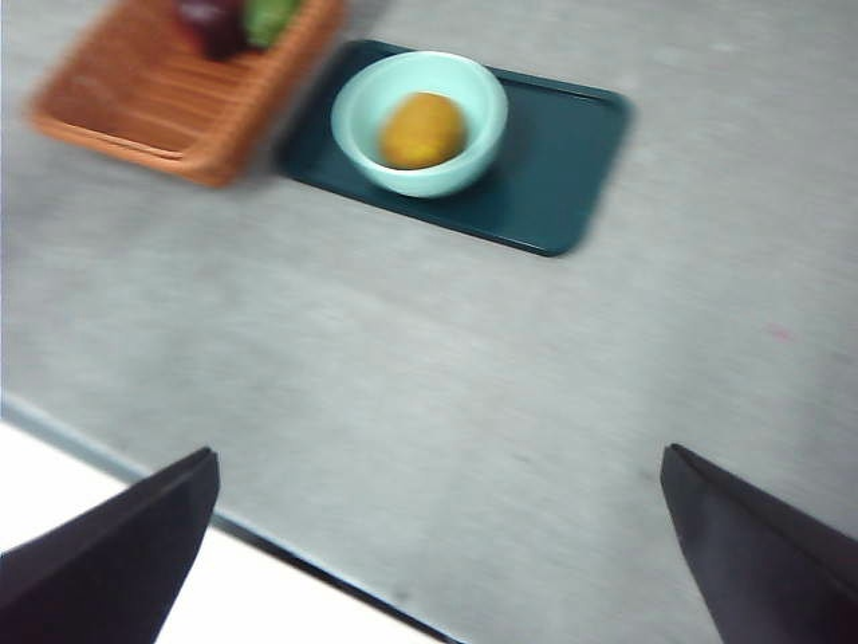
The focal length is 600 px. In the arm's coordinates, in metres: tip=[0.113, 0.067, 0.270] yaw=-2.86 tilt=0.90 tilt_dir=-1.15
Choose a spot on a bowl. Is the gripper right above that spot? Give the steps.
Bowl: at (368, 99)
Where the gripper would land: (516, 592)
Gap right in the picture ~ -0.091 m
Gap up in the picture ~ 0.344 m
Picture right, in the arm's axes = (cos(yaw), sin(yaw)) = (cos(-2.86), sin(-2.86)) = (-0.961, -0.278)
Picture up, in the arm's axes = (-sin(yaw), cos(yaw)) = (0.278, -0.961)
Move = gap right * picture right + gap up * picture up = -0.091 * (-0.961, -0.278) + 0.344 * (0.278, -0.961) = (0.183, -0.305) m
New position = tip + move = (0.113, 0.067) + (0.183, -0.305) = (0.296, -0.238) m
Distance to move = sqrt(0.183**2 + (-0.305)**2) = 0.356 m
Lined up (within 0.02 m)? 0.356 >= 0.02, so no
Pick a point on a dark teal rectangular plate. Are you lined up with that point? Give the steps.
Dark teal rectangular plate: at (531, 204)
Where the gripper would land: (516, 592)
Gap right in the picture ~ 0.028 m
Gap up in the picture ~ 0.268 m
Picture right, in the arm's axes = (cos(yaw), sin(yaw)) = (cos(-2.86), sin(-2.86)) = (-0.961, -0.278)
Picture up, in the arm's axes = (-sin(yaw), cos(yaw)) = (0.278, -0.961)
Move = gap right * picture right + gap up * picture up = 0.028 * (-0.961, -0.278) + 0.268 * (0.278, -0.961) = (0.048, -0.265) m
New position = tip + move = (0.113, 0.067) + (0.048, -0.265) = (0.161, -0.198) m
Distance to move = sqrt(0.048**2 + (-0.265)**2) = 0.269 m
Lined up (within 0.02 m)? 0.269 >= 0.02, so no
